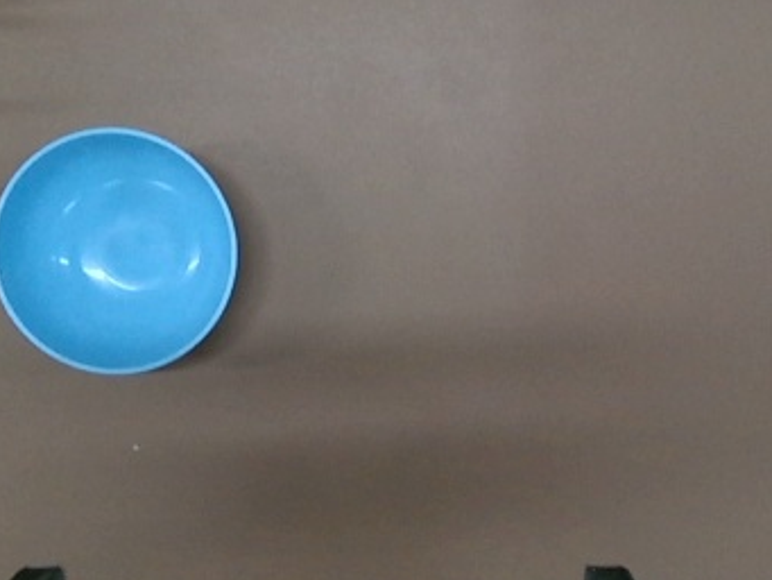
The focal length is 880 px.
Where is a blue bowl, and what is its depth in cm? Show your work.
Location: (112, 243)
Edges: (114, 130), (114, 372)
Span in pixels = 372 - 130 = 242 px
Actual span ≈ 13.4 cm
Depth = focal length · actual span / span in pixels = 880 · 13.4 / 242 = 48.7 cm
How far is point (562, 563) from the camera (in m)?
0.54
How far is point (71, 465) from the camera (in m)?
0.54
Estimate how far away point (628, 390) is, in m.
0.54
